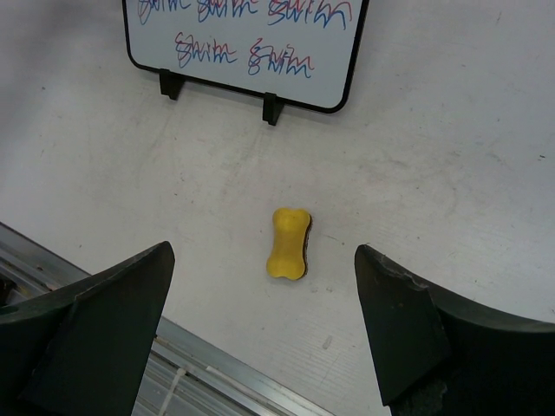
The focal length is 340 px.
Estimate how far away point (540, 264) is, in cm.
29.9
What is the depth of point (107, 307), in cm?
9.5
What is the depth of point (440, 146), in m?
0.34
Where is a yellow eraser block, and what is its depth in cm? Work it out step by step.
Location: (286, 262)
Edges: (285, 276), (291, 209)
Span in the image = √((291 - 285)² + (276 - 209)²) = 67 px
Actual span ≈ 6.9 cm
Distance from the camera = focal length × actual span / span in the image = 340 × 6.9 / 67 = 35.0 cm
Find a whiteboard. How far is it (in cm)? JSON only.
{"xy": [291, 49], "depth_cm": 34.7}
